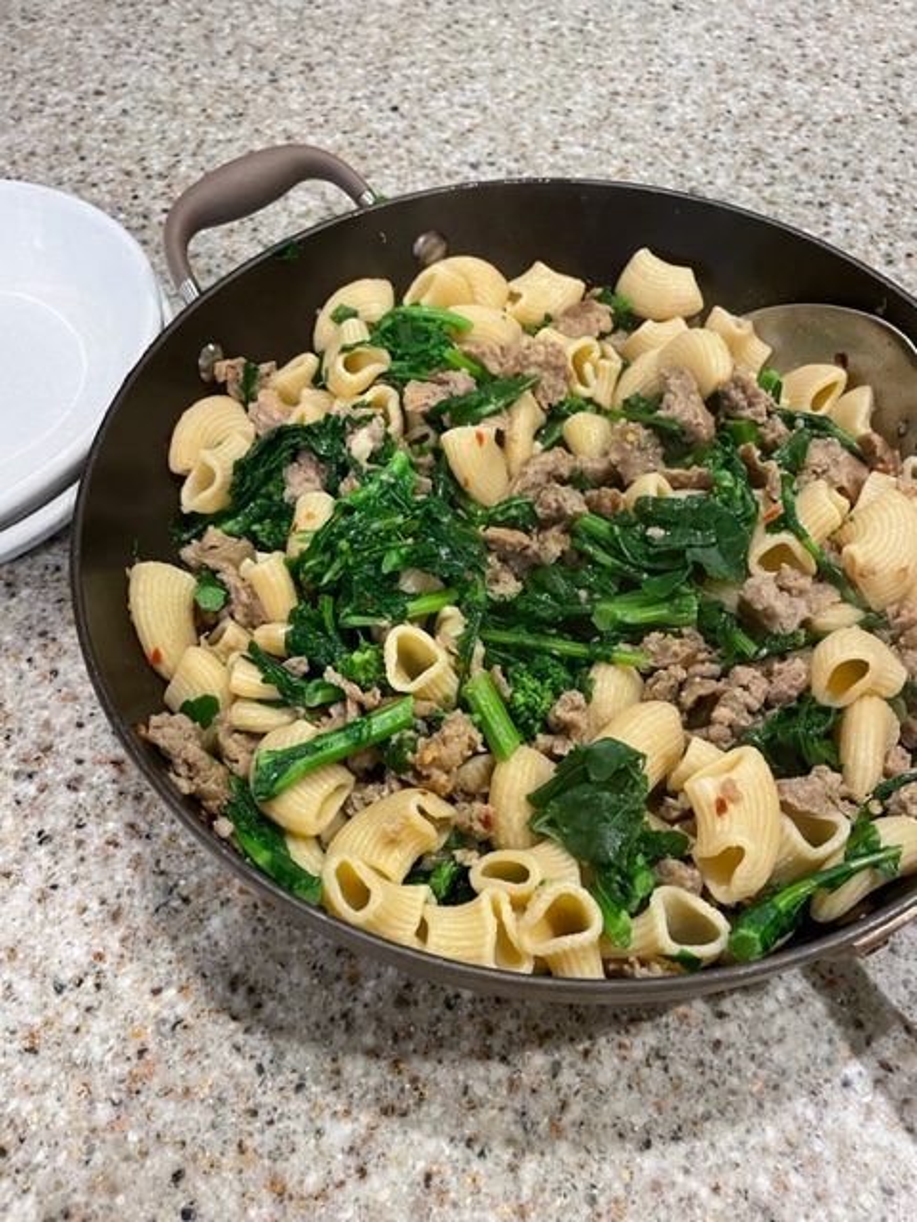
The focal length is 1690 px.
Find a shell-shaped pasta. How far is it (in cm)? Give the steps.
Pixel: (734, 823)
Opposite edges: (734, 902), (736, 747)
Size in the image = sqrt((736 - 734)**2 + (902 - 747)**2) = 155 px
True size ~ 5.0 cm
Depth = focal length * true size / size in the image = 1690 * 5.0 / 155 = 54.5 cm
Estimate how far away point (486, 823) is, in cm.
56.6
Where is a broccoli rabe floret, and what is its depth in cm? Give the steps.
Pixel: (535, 690)
Opposite edges: (520, 732), (549, 655)
Size in the image = sqrt((549 - 520)**2 + (732 - 655)**2) = 82 px
True size ~ 2.8 cm
Depth = focal length * true size / size in the image = 1690 * 2.8 / 82 = 57.7 cm
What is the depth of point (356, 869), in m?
0.544
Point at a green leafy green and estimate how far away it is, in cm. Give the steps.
Pixel: (793, 904)
Opposite edges: (730, 946), (898, 848)
Size in the image = sqrt((898 - 730)**2 + (946 - 848)**2) = 194 px
True size ~ 6.2 cm
Depth = focal length * true size / size in the image = 1690 * 6.2 / 194 = 54.0 cm
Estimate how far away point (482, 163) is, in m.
0.842
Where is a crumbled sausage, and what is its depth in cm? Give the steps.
Pixel: (190, 758)
Opposite edges: (157, 713), (222, 808)
Size in the image = sqrt((222 - 157)**2 + (808 - 713)**2) = 115 px
True size ~ 3.9 cm
Depth = focal length * true size / size in the image = 1690 * 3.9 / 115 = 57.3 cm
